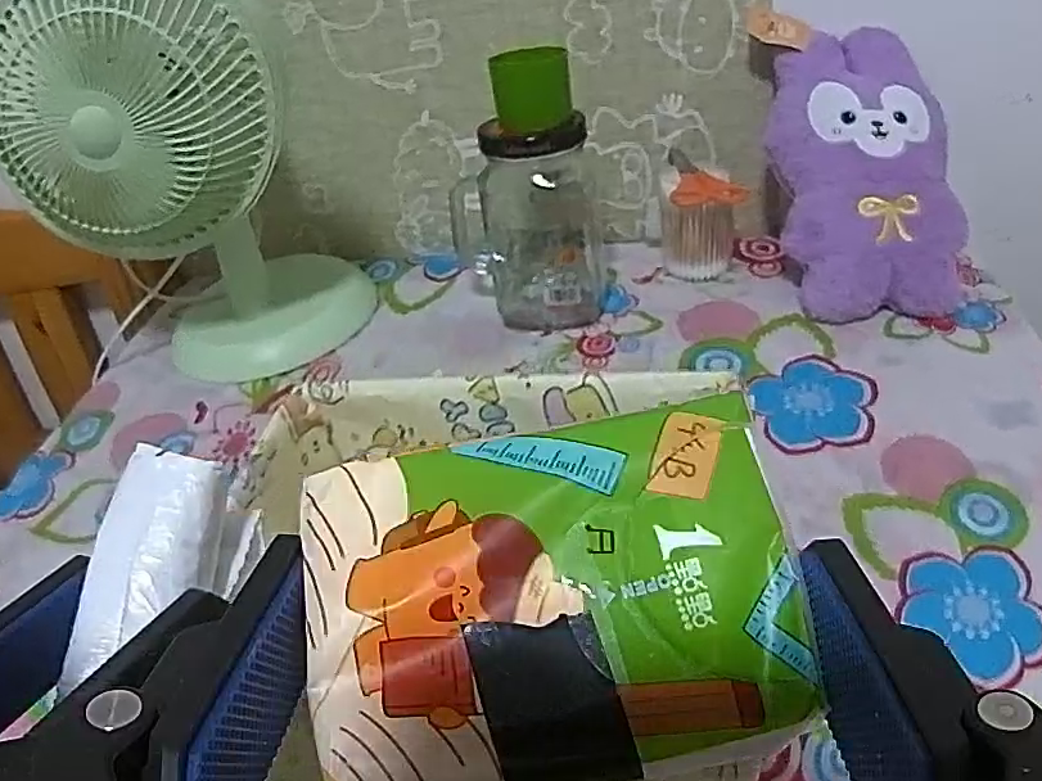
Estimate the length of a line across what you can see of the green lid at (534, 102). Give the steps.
Actual span ≈ 5.4 cm
Edge pixels: (525, 48), (540, 132)
Apparent span = √((540 - 525)² + (132 - 48)²) = 85 px
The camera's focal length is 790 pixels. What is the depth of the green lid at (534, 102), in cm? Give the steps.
Distance from the camera = focal length · actual span / apparent span = 790 · 5.4 / 85 = 50.2 cm
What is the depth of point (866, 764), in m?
0.08
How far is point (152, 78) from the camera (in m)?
0.38
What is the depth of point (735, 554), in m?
0.10
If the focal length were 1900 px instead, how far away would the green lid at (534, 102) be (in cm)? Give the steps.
Distance from the camera = focal length · actual span / apparent span = 1900 · 5.4 / 85 = 120.7 cm
